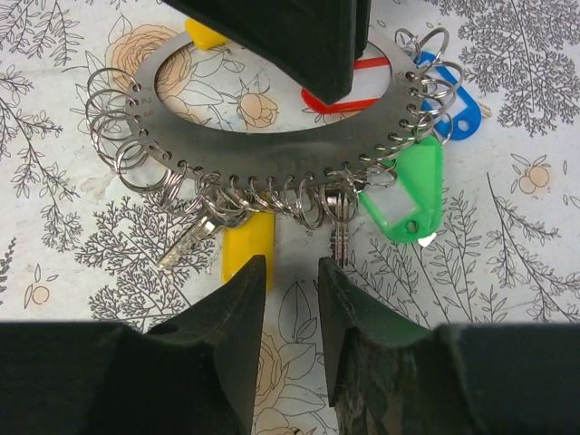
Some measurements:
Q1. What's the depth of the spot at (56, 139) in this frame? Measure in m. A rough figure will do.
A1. Roughly 0.16 meters.

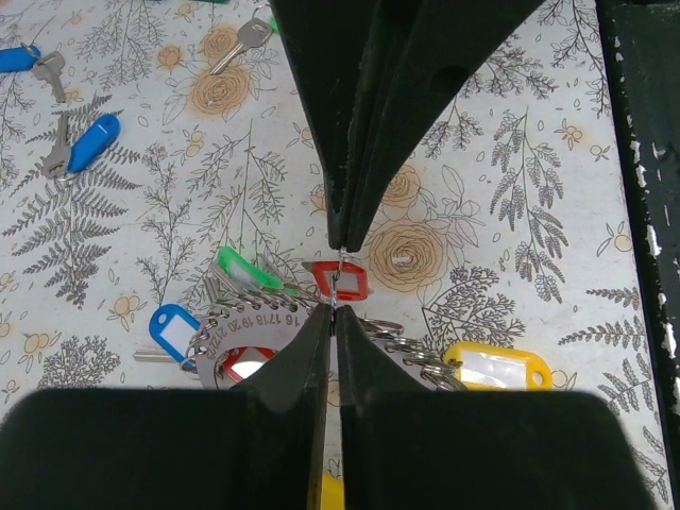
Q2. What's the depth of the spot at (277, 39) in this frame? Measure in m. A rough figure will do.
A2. Roughly 0.28 meters.

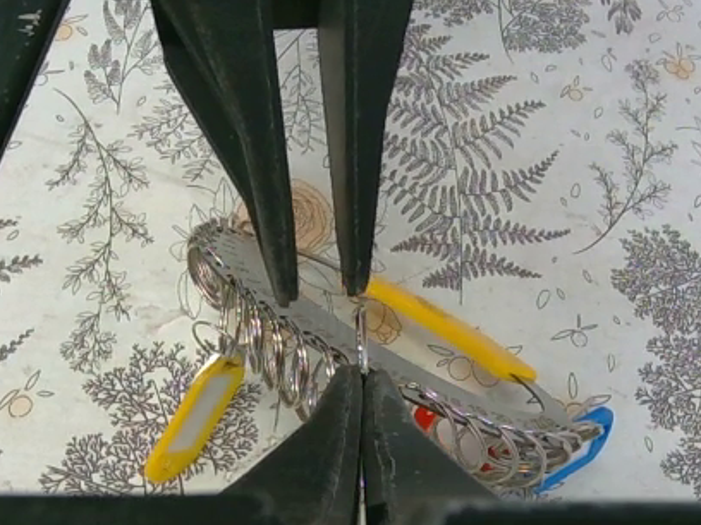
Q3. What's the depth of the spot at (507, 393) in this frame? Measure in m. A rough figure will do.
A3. Roughly 0.24 meters.

